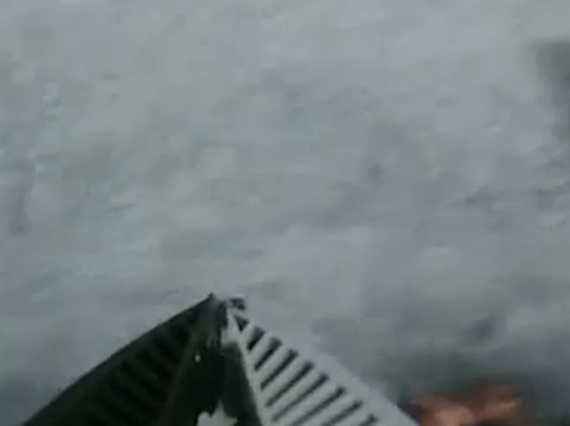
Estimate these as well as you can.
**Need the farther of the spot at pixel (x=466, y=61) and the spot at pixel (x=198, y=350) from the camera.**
the spot at pixel (x=466, y=61)

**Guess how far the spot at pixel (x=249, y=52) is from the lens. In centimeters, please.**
37.8 cm

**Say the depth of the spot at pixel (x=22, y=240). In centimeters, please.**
27.6 cm

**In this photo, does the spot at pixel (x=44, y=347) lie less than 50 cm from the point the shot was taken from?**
yes

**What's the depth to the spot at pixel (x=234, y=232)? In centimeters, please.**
27.8 cm

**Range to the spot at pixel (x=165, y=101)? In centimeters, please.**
34.5 cm

